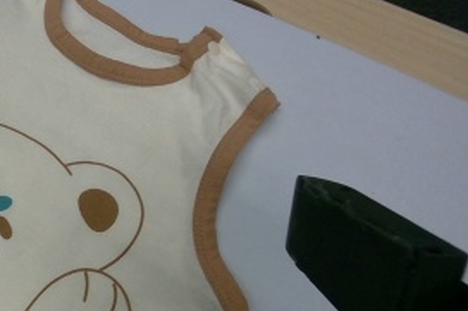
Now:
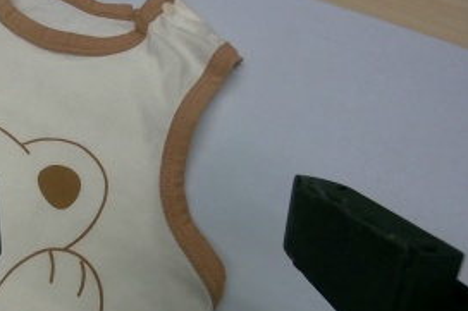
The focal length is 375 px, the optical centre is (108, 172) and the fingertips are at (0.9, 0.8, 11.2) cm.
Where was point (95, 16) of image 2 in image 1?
[142, 46]
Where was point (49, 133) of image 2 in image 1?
[91, 157]
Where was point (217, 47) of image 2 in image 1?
[258, 91]
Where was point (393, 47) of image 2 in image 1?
[425, 106]
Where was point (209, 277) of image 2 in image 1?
out of view
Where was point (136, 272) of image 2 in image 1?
[165, 300]
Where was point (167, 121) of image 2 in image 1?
[205, 158]
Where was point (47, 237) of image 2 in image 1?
[83, 258]
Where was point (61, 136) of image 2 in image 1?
[102, 161]
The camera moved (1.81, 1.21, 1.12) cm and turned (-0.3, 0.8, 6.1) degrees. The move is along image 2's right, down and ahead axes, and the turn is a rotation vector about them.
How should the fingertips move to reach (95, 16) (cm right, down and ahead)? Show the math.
Match in image 1: (142, 46)
Lens distortion: small
Without the rotation = (142, 46) rotated by (0.3, -0.8, -6.1) degrees = (123, 41)
Disparity in x = 123 - 95 = 28 px
Pixels from centre = 123 - 108 = 15 px
Depth = (focal length × move right - pixels from centre × move ahead) / disparity = (375 × 1.81 - 15 × 1.12) / 28 = (678.75 - 16.8) / 28 = 661.95 / 28 = 23.6 cm
Right of the camera = (x - centre x) × depth / focal length = (95 - 108) × 23.6 / 375 = -0.8 cm
Down from the camera = (y - centre y) × depth / focal length = (16 - 172) × 23.6 / 375 = -9.8 cm
From the fingertips = (right, down, depth) - fingertips = (-0.8, -9.8, 23.6) - (0.9, 0.8, 11.2) = (-1.7, -10.6, 12.4) cm
Between the fingers? no
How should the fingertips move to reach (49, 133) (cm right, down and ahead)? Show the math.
Match in image 1: (91, 157)
Lens distortion: small
Without the rotation = (91, 157) rotated by (0.3, -0.8, -6.1) degrees = (84, 157)
Disparity in x = 84 - 49 = 35 px
Pixels from centre = 84 - 108 = -24 px
Depth = (focal length × move right - pixels from centre × move ahead) / disparity = (375 × 1.81 - (-24) × 1.12) / 35 = (678.75 - (-26.88)) / 35 = 705.63 / 35 = 20.2 cm
Right of the camera = (x - centre x) × depth / focal length = (49 - 108) × 20.2 / 375 = -3.2 cm
Down from the camera = (y - centre y) × depth / focal length = (133 - 172) × 20.2 / 375 = -2.1 cm
From the fingertips = (right, down, depth) - fingertips = (-3.2, -2.1, 20.2) - (0.9, 0.8, 11.2) = (-4.1, -2.9, 9.0) cm
Between the fingers? no
